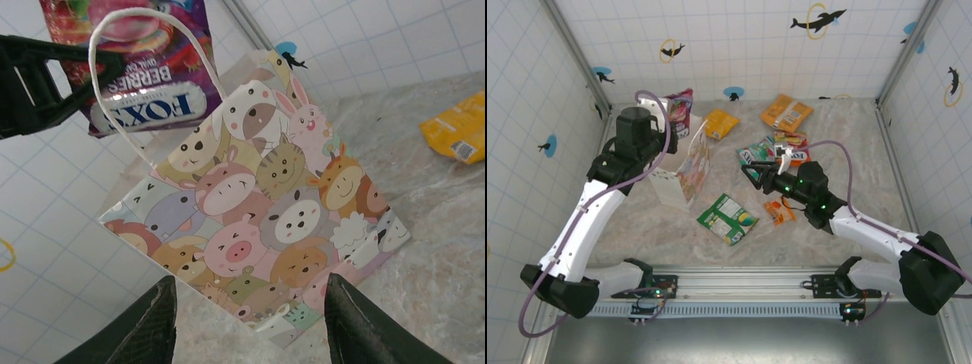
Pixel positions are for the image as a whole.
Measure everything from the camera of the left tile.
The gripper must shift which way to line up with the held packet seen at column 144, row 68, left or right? Going by the photo, left.
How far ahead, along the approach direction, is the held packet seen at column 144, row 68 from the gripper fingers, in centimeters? About 18.4 centimeters.
